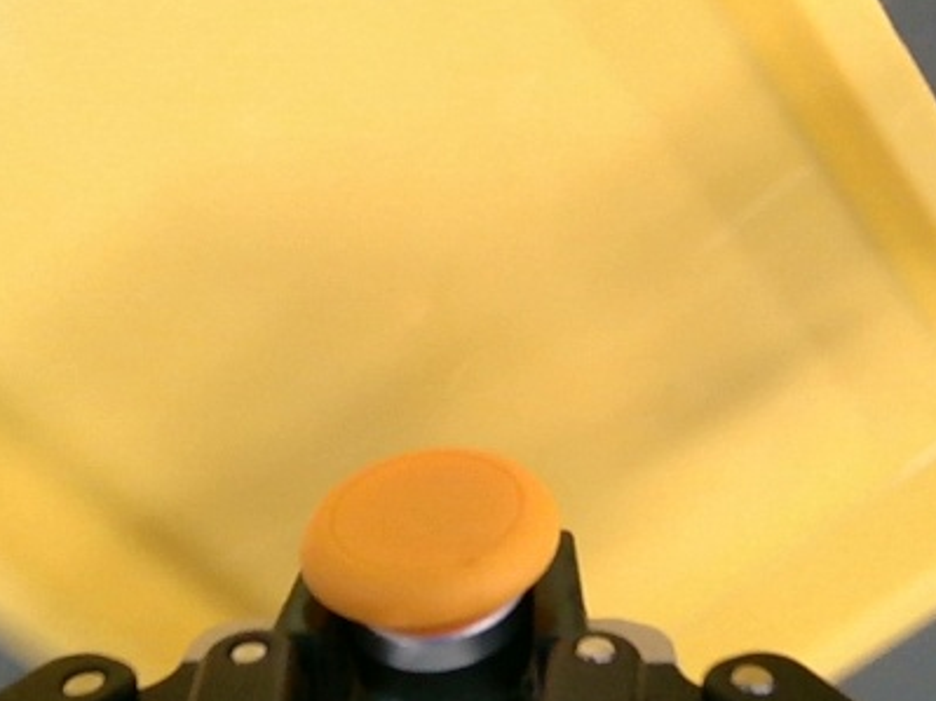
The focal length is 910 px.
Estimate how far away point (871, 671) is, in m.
0.312
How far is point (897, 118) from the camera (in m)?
0.217
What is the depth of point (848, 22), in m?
0.207
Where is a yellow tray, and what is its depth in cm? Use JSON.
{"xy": [261, 101], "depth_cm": 21.9}
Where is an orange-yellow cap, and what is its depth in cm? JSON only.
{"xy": [428, 540], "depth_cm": 13.0}
